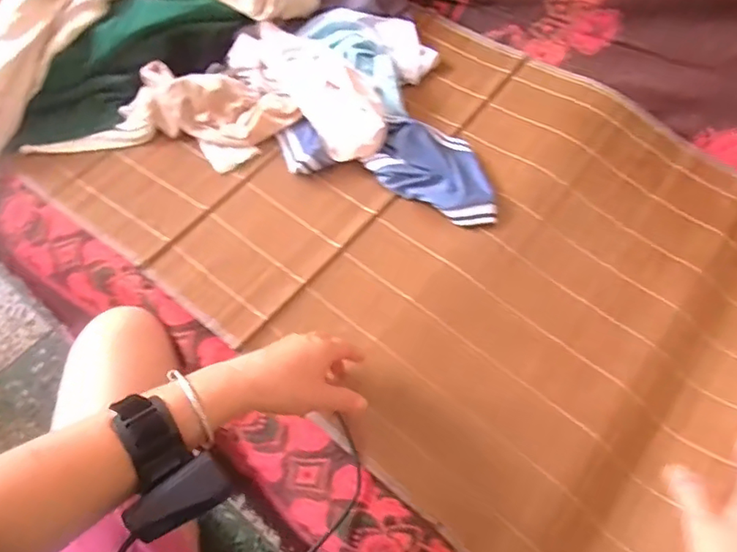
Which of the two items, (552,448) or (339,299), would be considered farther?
(339,299)

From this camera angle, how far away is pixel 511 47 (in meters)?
0.826

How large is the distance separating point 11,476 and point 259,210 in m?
0.408

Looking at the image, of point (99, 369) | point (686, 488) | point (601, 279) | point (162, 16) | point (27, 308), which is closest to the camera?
point (686, 488)

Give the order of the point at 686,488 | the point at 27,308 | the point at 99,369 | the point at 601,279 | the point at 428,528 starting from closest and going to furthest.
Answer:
1. the point at 686,488
2. the point at 428,528
3. the point at 99,369
4. the point at 601,279
5. the point at 27,308

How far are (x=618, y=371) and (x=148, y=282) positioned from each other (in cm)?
50.9

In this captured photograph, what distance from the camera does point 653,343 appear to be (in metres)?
0.603

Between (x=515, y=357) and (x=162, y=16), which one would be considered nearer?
(x=515, y=357)

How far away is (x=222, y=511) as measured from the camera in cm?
87.1

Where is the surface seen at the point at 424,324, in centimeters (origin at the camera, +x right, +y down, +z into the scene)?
(6.0, 5.3, 60.3)

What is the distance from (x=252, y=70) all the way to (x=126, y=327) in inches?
15.73

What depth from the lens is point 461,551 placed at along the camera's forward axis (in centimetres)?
48.0

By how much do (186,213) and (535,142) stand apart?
17.69 inches

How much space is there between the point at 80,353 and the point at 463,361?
403mm

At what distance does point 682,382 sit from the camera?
617mm

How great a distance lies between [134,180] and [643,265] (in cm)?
61.6

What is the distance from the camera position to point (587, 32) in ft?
2.465

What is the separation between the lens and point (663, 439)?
23.37 inches

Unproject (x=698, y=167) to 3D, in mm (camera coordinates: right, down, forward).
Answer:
(413, -135, 738)

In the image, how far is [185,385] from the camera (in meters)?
0.380

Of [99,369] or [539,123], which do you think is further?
[539,123]

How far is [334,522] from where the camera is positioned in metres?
0.492

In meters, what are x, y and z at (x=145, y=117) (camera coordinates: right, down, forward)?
(-0.291, -0.206, 0.698)
